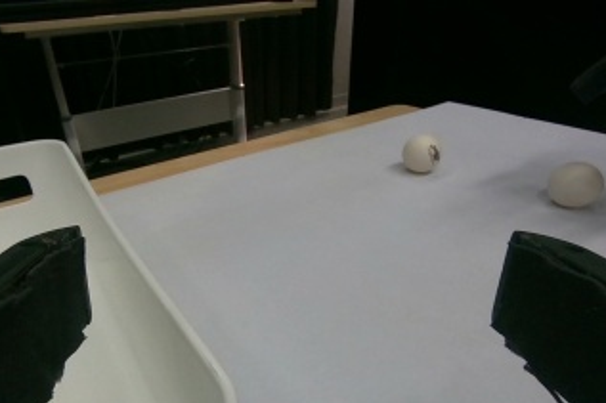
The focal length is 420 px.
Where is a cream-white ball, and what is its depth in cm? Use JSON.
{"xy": [578, 178], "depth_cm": 35.2}
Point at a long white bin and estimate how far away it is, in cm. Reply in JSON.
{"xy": [144, 398], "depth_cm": 21.5}
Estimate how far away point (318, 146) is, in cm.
53.7
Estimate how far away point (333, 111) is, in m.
2.894
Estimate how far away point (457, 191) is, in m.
0.409
